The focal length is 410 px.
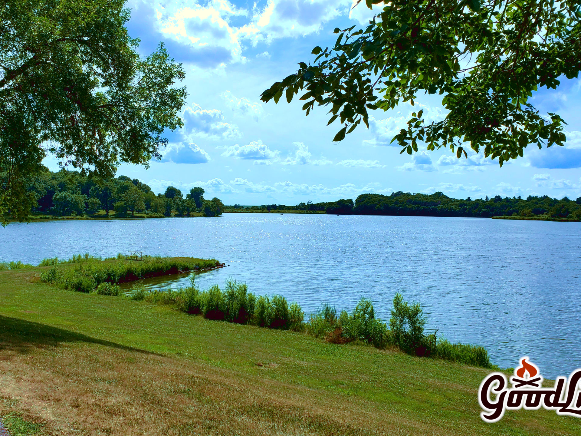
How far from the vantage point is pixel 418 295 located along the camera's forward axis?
1450 inches

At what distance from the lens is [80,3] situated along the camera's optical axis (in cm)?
1339

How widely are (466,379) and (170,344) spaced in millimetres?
10340

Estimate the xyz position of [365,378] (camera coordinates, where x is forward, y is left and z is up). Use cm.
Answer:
(1354, -238, -518)

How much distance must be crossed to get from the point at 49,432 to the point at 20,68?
1160 centimetres

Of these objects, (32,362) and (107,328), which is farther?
(107,328)

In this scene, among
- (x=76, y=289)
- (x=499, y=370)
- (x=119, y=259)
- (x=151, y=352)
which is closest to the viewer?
(x=151, y=352)

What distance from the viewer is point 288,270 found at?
168 feet

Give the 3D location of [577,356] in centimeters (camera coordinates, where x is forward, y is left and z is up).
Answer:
(2174, -1442, -697)

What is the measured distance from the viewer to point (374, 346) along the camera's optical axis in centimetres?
1966

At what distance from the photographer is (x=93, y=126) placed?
14.9m

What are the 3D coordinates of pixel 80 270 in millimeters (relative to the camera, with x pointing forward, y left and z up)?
(37281, 19456, -4875)

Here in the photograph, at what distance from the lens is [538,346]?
23.2 m

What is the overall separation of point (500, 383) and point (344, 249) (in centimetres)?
6904

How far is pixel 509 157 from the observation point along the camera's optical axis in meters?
8.09

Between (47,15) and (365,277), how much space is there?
39.1 metres

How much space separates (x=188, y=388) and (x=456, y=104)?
722 centimetres

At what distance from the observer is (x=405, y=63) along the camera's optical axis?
4504 millimetres

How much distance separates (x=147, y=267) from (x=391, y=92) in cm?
4401

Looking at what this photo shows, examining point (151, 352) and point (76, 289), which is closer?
point (151, 352)

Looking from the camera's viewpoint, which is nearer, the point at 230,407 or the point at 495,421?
the point at 230,407

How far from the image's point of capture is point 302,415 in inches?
280

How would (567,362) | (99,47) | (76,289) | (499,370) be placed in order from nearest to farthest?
(99,47) → (499,370) → (567,362) → (76,289)
